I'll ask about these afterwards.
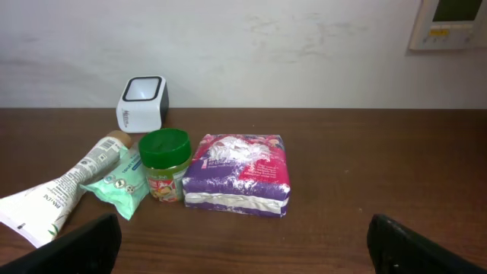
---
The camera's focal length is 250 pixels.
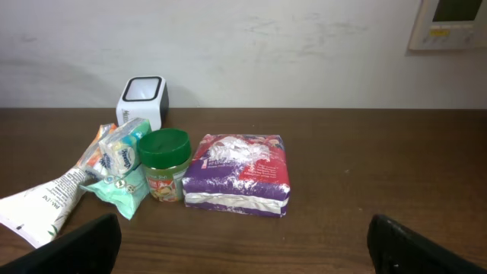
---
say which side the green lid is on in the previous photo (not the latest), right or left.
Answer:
left
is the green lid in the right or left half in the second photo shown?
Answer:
left
